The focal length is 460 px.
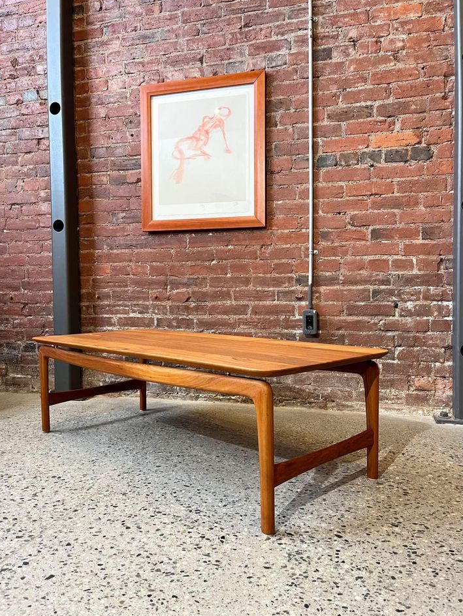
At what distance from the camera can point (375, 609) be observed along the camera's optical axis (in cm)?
97

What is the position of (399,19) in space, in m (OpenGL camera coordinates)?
(0.87, 1.49, -2.37)

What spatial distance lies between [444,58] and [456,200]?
2.38ft

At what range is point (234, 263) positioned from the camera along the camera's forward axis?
106 inches

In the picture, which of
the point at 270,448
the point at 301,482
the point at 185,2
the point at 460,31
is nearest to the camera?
the point at 270,448

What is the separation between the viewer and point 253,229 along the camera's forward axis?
8.66 ft

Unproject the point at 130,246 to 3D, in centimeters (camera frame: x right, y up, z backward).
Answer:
(-63, 38, -287)

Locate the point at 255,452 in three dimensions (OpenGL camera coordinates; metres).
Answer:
(0.10, -0.60, -1.91)

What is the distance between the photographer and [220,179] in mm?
2658

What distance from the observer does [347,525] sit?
1314mm

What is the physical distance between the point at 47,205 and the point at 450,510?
2761mm

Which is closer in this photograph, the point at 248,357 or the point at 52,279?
the point at 248,357

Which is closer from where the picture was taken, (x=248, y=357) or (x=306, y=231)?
(x=248, y=357)

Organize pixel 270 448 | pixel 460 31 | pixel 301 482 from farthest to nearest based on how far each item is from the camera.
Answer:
pixel 460 31, pixel 301 482, pixel 270 448

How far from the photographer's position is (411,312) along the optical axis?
7.95 ft

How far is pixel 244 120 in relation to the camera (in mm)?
2594

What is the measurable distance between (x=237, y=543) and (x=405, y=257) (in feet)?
5.71

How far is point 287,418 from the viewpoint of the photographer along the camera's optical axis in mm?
2399

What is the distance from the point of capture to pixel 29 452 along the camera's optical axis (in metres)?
1.92

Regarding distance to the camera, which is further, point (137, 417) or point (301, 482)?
point (137, 417)

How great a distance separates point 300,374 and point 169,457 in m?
1.02

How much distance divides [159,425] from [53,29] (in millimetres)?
2485

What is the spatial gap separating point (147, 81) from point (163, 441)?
2.12m
